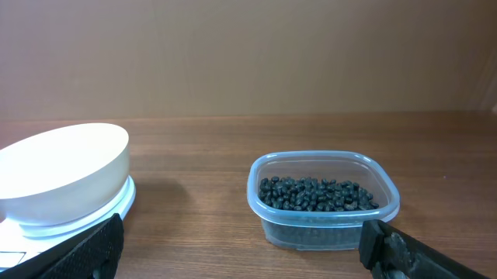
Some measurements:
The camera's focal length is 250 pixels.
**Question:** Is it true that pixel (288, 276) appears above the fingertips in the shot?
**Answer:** no

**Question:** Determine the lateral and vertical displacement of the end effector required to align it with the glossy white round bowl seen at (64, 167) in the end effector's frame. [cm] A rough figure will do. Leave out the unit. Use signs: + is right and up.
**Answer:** -27, -12

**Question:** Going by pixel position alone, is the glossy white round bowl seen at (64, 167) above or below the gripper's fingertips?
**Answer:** above

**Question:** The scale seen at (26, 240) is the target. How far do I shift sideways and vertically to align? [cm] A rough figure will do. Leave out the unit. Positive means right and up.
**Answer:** -26, -16

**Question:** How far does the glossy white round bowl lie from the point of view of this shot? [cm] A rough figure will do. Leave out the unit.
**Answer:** 37

